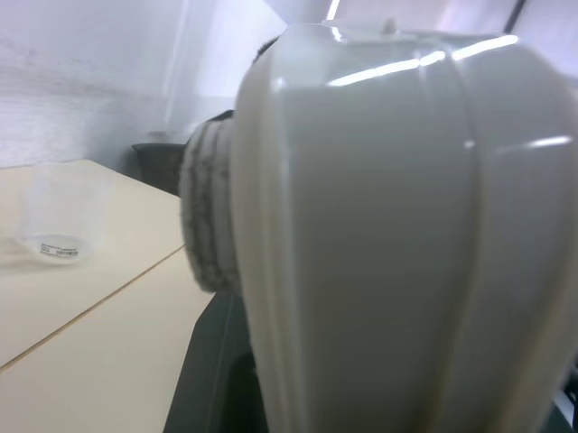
Input: How much distance separates the camera from pixel 490,350 (cm)?
Output: 5.1
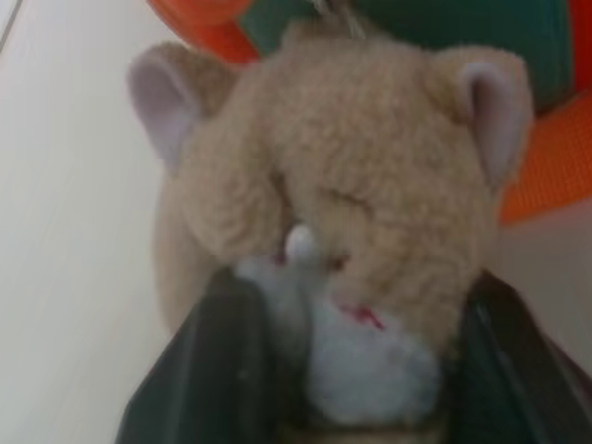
Input: How much distance separates the camera from the small tan plush toy at pixel 328,248 (cm)?
Output: 7.7
